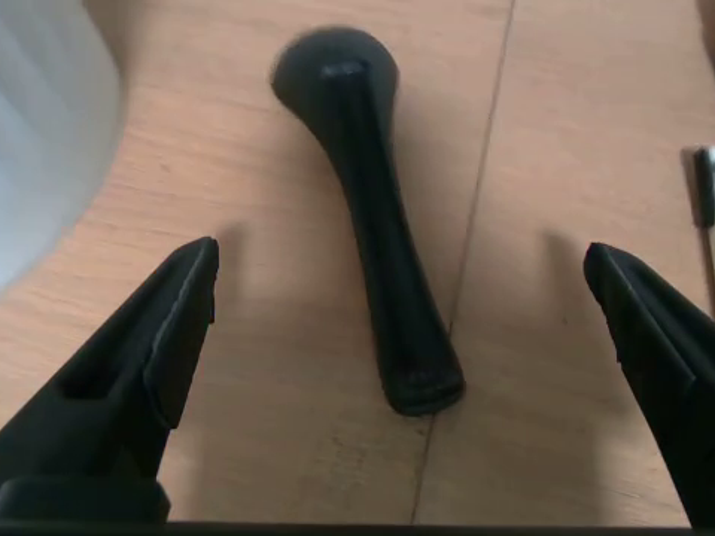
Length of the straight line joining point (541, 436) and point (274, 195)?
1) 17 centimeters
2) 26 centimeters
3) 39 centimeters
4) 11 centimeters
4

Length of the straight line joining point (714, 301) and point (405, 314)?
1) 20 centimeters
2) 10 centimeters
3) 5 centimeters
2

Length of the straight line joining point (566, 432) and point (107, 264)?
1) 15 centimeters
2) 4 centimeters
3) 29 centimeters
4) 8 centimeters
1

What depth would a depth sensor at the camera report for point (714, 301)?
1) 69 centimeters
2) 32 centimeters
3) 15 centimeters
3

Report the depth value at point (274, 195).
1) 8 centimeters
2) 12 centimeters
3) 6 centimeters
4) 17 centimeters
4

